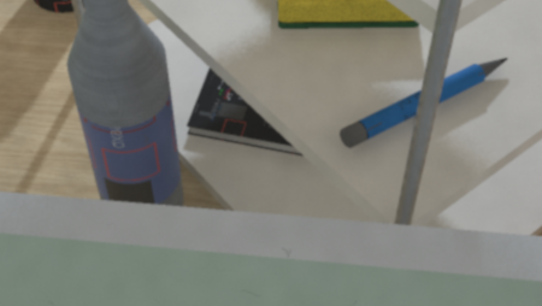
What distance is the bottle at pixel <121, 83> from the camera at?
24.2in

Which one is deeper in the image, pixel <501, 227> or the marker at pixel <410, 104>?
pixel <501, 227>

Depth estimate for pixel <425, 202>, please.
21.7in

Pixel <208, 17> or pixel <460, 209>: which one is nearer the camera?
pixel <208, 17>

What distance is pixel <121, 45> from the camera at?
23.7in

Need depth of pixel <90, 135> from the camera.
26.3in

